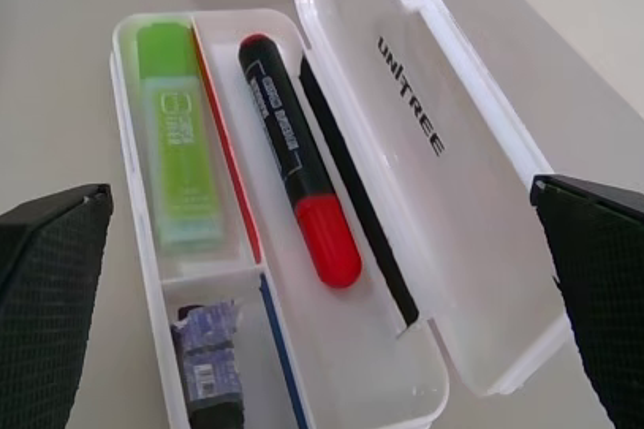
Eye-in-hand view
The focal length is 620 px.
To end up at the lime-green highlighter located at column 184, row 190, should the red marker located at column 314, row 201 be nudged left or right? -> Left
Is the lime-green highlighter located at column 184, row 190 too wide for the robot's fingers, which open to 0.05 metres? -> No
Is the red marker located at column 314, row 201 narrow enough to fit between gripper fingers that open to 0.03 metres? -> Yes
